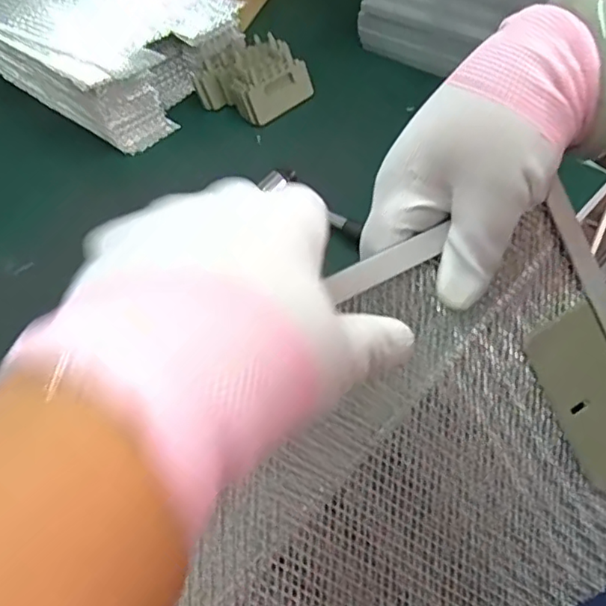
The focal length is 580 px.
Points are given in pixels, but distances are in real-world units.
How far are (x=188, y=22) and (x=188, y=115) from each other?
0.337 feet

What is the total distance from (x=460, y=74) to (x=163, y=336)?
0.182 m

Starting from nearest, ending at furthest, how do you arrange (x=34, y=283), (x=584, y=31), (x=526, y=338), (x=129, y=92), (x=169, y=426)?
(x=169, y=426) < (x=584, y=31) < (x=526, y=338) < (x=34, y=283) < (x=129, y=92)

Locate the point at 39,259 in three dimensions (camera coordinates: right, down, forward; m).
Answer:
(-0.263, -0.043, 0.583)

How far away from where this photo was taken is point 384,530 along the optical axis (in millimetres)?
302

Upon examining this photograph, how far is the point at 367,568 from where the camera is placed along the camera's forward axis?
0.981 feet

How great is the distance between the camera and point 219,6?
2.242 feet

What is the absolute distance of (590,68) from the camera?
230 millimetres

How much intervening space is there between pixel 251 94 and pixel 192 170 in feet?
0.351

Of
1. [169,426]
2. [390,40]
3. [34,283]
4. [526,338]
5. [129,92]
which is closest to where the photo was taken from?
[169,426]

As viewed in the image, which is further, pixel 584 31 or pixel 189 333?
pixel 584 31

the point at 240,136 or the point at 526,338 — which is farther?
the point at 240,136

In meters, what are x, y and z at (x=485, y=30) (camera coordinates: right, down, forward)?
(0.196, -0.293, 0.628)

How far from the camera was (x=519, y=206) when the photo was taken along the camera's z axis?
23.5 cm

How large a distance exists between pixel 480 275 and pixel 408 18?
53.9 centimetres

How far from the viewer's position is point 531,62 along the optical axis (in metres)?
0.229

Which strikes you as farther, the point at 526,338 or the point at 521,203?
the point at 526,338

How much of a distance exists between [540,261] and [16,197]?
1.841ft

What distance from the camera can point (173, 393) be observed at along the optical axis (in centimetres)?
12.6

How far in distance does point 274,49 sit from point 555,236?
1.666 feet

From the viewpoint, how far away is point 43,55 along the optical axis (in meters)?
0.636

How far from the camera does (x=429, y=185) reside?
0.247 metres

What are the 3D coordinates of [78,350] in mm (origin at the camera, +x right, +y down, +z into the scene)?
(-50, 10, 129)
